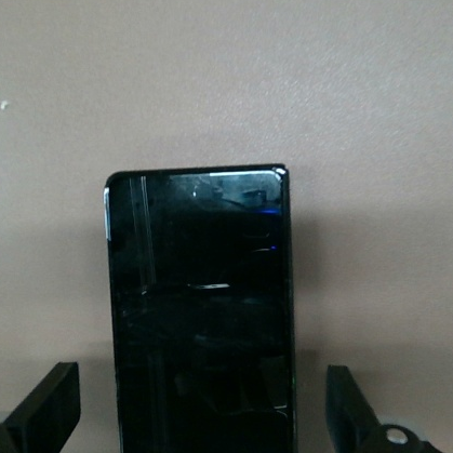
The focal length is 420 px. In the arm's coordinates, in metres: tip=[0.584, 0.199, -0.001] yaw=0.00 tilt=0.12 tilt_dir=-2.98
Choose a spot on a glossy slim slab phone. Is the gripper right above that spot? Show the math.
Glossy slim slab phone: at (198, 314)
Spot straight below the gripper: (204, 373)
Offset right in the image ≈ 0.000 m
Offset up in the image ≈ 0.028 m
Image right, in the arm's axes = (cos(yaw), sin(yaw)) = (cos(0.00), sin(0.00)) = (1.000, 0.000)
Image up, in the arm's axes = (-sin(yaw), cos(yaw)) = (0.000, 1.000)
Move = offset right × image right + offset up × image up = 0.000 × (1.000, 0.000) + 0.028 × (0.000, 1.000) = (0.000, 0.028) m
New position = tip + move = (0.584, 0.199) + (0.000, 0.028) = (0.584, 0.227) m
Length of the move = √(0.000² + 0.028²) = 0.028 m
Lined up (within 0.02 m)? 0.028 ≥ 0.02, so no
